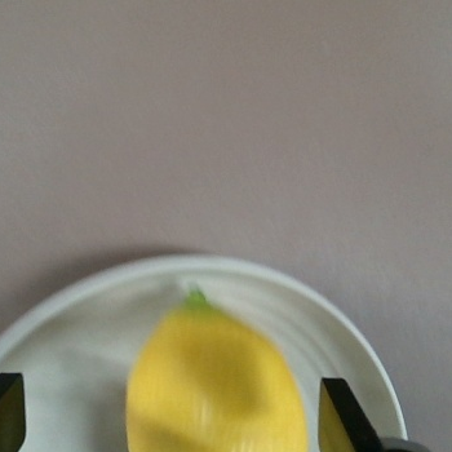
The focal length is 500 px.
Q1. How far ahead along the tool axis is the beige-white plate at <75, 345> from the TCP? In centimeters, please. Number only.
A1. 3.4

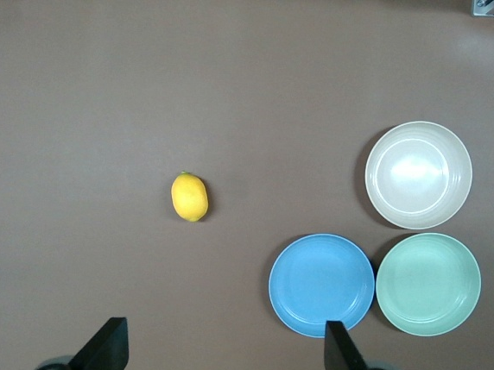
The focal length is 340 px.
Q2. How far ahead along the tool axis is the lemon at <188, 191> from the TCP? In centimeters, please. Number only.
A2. 42.3

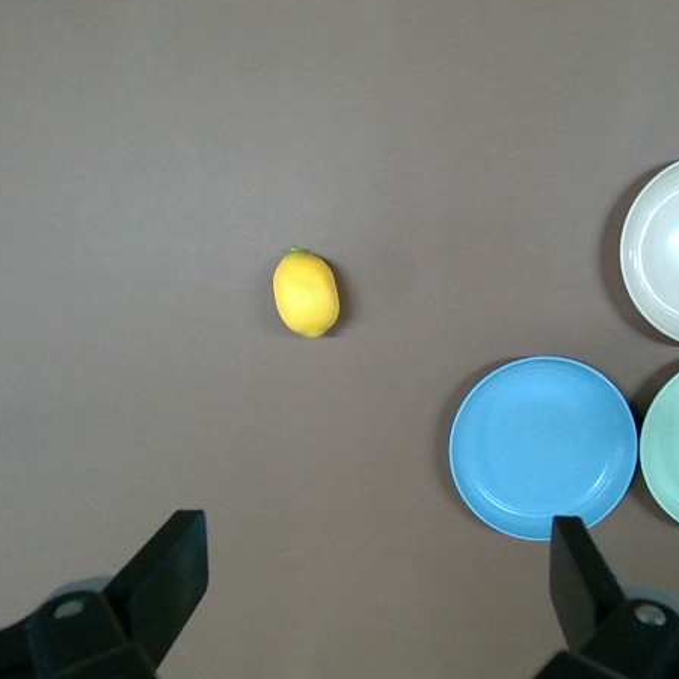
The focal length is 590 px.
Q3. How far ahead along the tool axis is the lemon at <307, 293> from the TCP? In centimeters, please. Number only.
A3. 40.7

